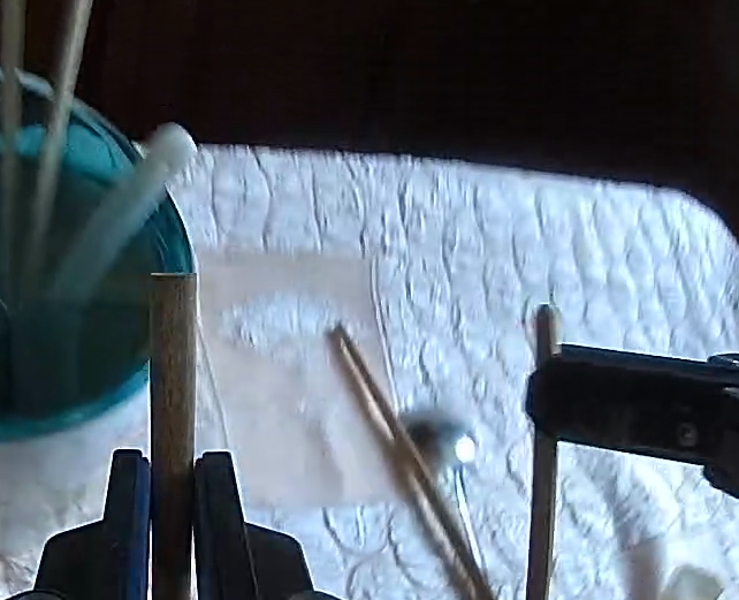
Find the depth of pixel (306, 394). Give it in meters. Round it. 0.34 meters.
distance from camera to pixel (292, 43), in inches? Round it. 33 inches.
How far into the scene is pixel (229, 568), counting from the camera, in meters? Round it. 0.09 meters.
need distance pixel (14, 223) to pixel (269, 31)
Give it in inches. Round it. 26 inches.
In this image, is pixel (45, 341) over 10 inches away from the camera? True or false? False.
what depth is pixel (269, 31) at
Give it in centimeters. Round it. 82 centimeters.
